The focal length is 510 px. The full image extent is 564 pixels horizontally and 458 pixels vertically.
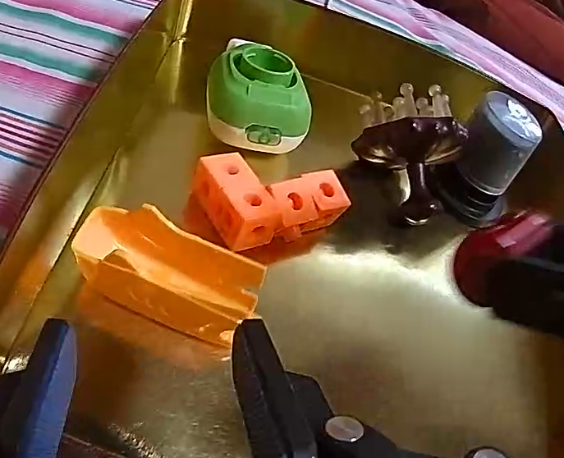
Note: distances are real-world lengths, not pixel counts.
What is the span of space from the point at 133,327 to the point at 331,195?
0.340 feet

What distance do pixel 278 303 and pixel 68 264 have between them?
3.42 inches

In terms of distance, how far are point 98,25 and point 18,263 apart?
0.688 feet

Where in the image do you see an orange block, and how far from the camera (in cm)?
(240, 202), 19.9 cm

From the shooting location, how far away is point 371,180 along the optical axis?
278 millimetres

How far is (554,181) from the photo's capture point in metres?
0.308

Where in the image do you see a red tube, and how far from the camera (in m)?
(492, 243), 0.145 m

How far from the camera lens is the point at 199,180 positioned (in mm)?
213

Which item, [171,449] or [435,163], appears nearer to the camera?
[171,449]

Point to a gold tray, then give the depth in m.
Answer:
(451, 363), 0.224 m

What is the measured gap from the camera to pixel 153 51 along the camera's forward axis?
0.252m

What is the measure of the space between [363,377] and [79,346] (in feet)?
0.375

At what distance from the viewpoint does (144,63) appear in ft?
0.778

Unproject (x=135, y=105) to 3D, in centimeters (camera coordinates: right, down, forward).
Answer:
(-7.3, -6.2, 24.1)

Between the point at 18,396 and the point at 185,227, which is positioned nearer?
the point at 18,396

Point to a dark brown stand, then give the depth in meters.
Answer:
(410,158), 0.254 meters

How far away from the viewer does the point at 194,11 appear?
0.955 feet

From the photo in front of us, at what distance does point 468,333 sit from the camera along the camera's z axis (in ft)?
0.783

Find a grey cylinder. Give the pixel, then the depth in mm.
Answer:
(497, 145), 258 mm

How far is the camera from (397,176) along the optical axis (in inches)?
11.21

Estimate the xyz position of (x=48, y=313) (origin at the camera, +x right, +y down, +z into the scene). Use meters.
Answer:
(-0.084, 0.032, 0.168)
